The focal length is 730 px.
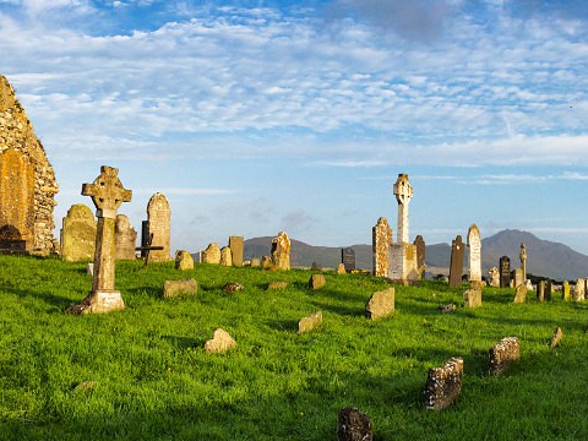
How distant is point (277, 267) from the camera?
2540cm

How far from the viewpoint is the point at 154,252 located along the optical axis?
25.9 metres

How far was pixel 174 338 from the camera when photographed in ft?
42.1

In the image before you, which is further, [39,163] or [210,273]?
[39,163]

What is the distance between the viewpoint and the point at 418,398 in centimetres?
1016

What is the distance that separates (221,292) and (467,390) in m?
8.21

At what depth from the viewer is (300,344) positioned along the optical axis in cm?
1297

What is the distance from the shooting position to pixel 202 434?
849cm

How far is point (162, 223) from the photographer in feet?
86.7

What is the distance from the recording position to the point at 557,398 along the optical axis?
10.2m

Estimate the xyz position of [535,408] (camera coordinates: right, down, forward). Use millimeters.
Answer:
(3278, 2541, 9657)

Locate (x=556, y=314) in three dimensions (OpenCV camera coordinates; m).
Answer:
(7.27, 2.60, 19.61)

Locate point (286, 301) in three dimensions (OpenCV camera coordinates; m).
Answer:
(-0.14, 1.89, 17.13)

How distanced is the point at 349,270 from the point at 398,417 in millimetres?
21379

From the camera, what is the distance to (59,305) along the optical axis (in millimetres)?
15441

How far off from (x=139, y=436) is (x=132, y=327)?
5154 mm

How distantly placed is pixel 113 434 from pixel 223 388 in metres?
2.01

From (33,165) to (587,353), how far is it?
2619 centimetres

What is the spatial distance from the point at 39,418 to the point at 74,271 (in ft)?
40.1

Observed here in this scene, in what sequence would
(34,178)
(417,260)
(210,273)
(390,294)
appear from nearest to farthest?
(390,294) → (210,273) → (417,260) → (34,178)

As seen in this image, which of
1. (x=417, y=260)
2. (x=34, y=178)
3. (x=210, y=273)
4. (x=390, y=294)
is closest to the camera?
(x=390, y=294)

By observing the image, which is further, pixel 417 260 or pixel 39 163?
pixel 39 163

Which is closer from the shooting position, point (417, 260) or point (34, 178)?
point (417, 260)
